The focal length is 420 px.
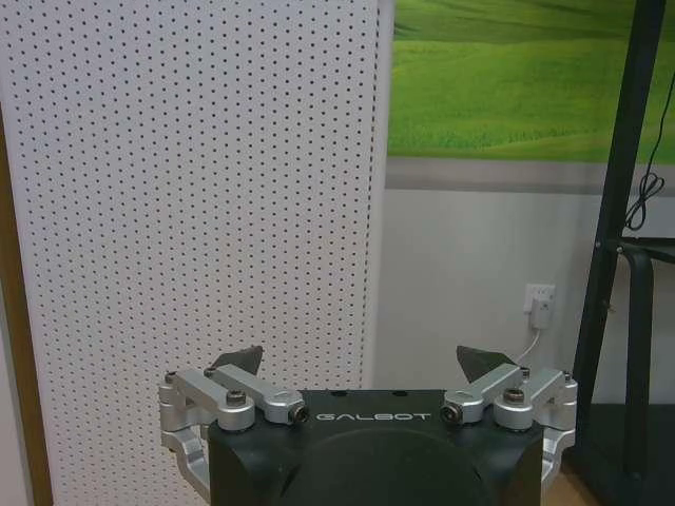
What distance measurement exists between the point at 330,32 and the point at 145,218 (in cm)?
36.8

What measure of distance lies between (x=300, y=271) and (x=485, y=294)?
73.7 cm

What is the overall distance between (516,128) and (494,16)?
0.277 metres

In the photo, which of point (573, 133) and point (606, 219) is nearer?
point (606, 219)

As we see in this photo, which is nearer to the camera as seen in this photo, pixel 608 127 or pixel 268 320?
pixel 268 320

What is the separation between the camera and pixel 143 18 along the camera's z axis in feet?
1.774

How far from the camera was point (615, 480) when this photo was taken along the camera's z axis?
2.998 ft

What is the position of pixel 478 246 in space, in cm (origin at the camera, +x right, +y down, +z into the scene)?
(38.2, -3.5, 114.7)

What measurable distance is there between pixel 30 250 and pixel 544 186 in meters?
1.142

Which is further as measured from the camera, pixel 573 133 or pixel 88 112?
pixel 573 133

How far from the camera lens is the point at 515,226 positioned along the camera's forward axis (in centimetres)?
113.4

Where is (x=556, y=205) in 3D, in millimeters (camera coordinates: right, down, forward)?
(587, -147, 1122)

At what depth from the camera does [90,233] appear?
1.987ft

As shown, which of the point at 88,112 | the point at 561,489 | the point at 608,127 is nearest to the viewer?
the point at 88,112

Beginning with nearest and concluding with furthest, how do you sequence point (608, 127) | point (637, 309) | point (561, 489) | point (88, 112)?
point (88, 112)
point (637, 309)
point (561, 489)
point (608, 127)

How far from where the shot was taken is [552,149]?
42.87 inches

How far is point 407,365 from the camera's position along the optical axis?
4.034 ft

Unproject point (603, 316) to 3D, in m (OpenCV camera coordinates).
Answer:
(0.665, 0.146, 1.040)

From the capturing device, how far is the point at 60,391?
2.175ft

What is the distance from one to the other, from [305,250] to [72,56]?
1.336ft

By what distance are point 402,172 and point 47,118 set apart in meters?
0.780

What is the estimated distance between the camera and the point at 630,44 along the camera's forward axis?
0.929 m

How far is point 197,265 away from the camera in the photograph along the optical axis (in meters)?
0.618
